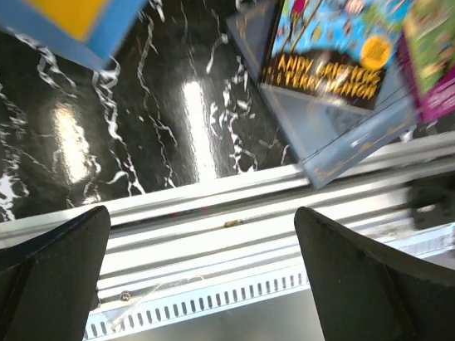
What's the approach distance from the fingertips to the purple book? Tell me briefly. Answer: About 0.253 m, forward only.
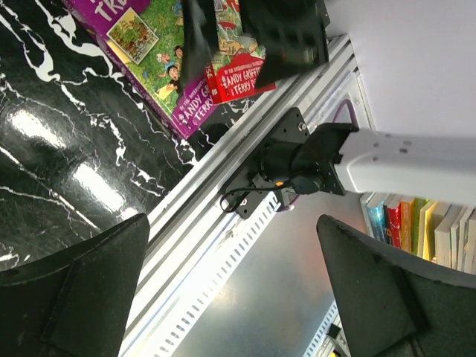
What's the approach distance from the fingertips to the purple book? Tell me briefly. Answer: About 0.217 m, forward only.
